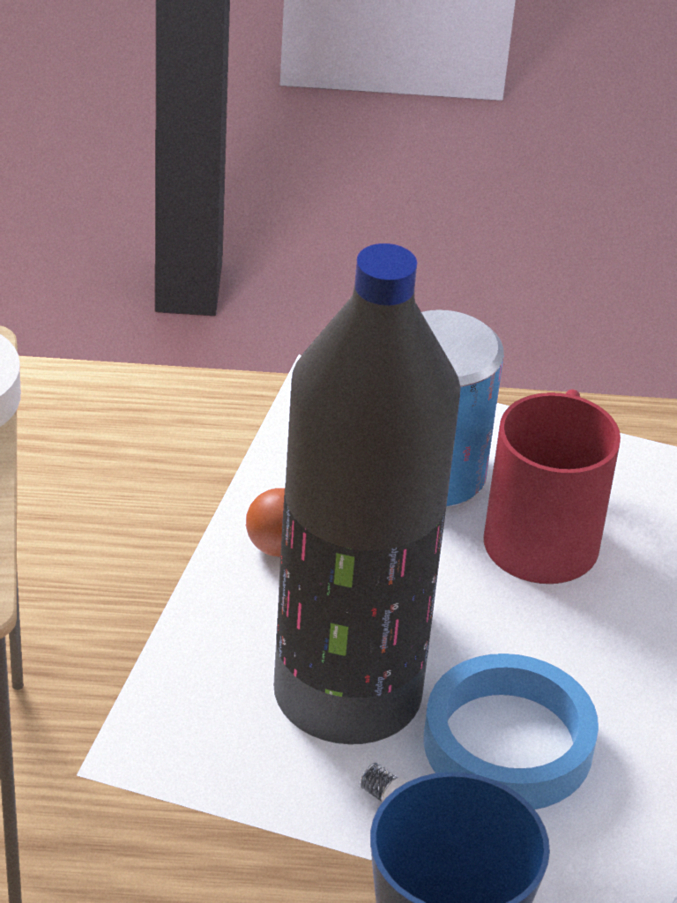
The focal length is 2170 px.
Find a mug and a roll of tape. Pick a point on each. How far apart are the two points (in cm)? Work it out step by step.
Mug: pixel (549, 503), depth: about 130.6 cm
Roll of tape: pixel (526, 685), depth: about 127.1 cm
Offset in the image plane: about 10.7 cm
Depth offset = 130.6 - 127.1 = 3.5 cm
Distance = sqrt(offset in the image plane^2 + depth offset^2) = sqrt(10.7^2 + 3.5^2) = 11.3 cm
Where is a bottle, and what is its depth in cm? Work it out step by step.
Pixel: (364, 510)
Edges: (285, 487), (446, 499)
Apparent span = sqrt((446 - 285)^2 + (499 - 487)^2) = 161 px
Real span: about 8.6 cm
Distance from the camera = focal length * real span / apparent span = 2170 * 8.6 / 161 = 115.9 cm
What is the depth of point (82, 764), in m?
1.222
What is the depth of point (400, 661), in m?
1.210
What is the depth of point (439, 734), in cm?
122.2
